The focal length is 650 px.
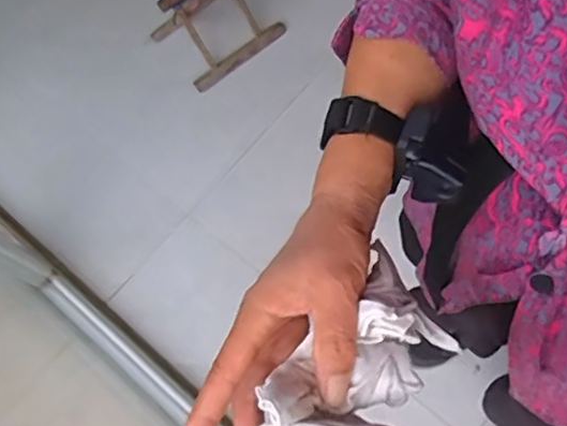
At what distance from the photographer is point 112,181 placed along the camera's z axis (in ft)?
5.62

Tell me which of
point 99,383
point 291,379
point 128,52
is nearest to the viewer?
point 291,379

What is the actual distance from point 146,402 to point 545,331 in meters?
1.26

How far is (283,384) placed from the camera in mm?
318

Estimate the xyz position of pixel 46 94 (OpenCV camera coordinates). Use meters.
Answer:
(-0.664, -0.332, 1.846)

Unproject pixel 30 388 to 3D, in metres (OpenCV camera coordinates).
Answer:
(-0.586, 0.408, 1.533)

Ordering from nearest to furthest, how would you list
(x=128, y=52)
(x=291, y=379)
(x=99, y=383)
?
(x=291, y=379), (x=99, y=383), (x=128, y=52)

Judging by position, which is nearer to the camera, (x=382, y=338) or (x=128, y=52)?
(x=382, y=338)

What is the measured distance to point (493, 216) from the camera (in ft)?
1.41

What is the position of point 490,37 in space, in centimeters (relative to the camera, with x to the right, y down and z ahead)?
(10.7, -9.1, 33.0)

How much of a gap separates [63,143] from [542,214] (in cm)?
155.4

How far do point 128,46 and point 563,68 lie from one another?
1.57 meters

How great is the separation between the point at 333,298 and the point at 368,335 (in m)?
0.03

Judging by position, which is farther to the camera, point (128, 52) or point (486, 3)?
point (128, 52)

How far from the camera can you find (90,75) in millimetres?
1723

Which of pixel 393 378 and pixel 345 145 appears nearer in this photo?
pixel 393 378

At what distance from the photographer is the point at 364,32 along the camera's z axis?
1.358 feet

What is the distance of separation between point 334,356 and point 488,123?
0.16 metres

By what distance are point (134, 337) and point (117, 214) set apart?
0.33 m

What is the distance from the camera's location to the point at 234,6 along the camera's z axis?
1.75 meters

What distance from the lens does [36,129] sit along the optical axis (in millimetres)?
1776

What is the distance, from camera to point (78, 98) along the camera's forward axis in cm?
180.6

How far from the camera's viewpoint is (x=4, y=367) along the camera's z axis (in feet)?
5.05
